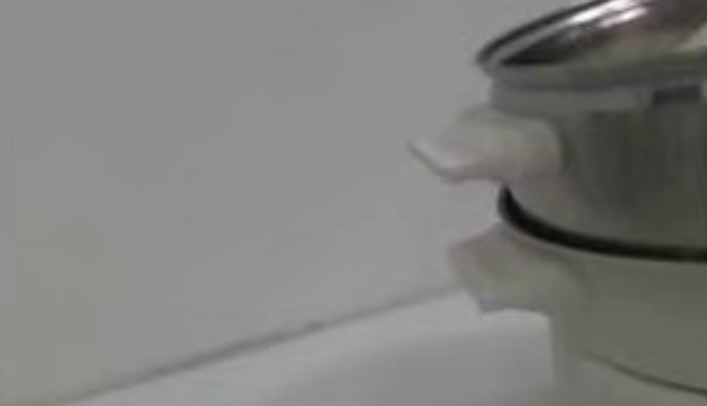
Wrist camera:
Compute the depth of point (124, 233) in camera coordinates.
Point (124, 233) sits about 70.5 cm away.

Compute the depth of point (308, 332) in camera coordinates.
Point (308, 332) sits about 74.4 cm away.

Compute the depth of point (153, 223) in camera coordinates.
Point (153, 223) sits about 70.8 cm away.

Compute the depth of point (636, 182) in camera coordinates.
Point (636, 182) sits about 34.4 cm away.

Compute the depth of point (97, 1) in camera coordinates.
Point (97, 1) sits about 66.5 cm away.

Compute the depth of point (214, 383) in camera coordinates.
Point (214, 383) sits about 68.6 cm away.

